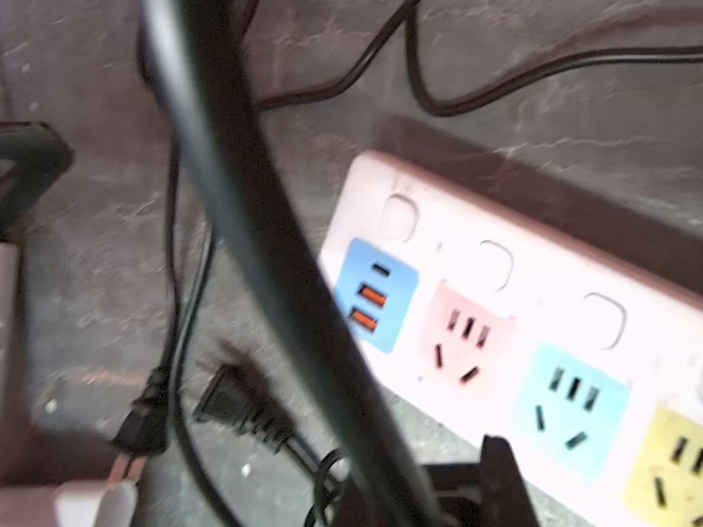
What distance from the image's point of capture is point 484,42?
0.738ft

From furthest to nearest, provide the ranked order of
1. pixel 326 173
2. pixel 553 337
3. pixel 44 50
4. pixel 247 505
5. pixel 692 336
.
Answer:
pixel 44 50, pixel 247 505, pixel 326 173, pixel 553 337, pixel 692 336

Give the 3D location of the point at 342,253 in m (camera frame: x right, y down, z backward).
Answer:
(-0.002, -0.005, -0.232)

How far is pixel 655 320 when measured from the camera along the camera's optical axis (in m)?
0.169

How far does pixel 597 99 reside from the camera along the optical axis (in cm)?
20.1

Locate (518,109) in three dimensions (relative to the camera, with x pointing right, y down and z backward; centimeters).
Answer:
(7.2, -6.1, -21.8)

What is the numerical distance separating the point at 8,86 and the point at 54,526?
27.0cm

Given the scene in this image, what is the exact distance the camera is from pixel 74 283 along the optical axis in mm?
371

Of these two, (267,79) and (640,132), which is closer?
(640,132)

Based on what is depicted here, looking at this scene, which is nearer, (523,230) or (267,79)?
(523,230)

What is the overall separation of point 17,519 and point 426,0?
316mm

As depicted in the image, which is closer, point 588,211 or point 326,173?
point 588,211

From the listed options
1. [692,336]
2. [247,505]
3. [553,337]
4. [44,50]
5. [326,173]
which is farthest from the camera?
[44,50]

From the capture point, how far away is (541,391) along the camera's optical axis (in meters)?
0.191

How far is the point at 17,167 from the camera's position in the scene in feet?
0.604

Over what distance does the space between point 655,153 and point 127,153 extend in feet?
0.970

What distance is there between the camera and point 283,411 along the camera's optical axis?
0.290 metres

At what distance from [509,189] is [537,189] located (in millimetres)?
12

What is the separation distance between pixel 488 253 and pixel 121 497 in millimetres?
237

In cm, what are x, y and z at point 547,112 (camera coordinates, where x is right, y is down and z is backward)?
(8.2, -5.9, -21.2)

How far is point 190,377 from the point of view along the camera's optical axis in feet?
1.054

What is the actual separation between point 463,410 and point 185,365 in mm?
174

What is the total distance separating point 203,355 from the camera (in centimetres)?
31.7
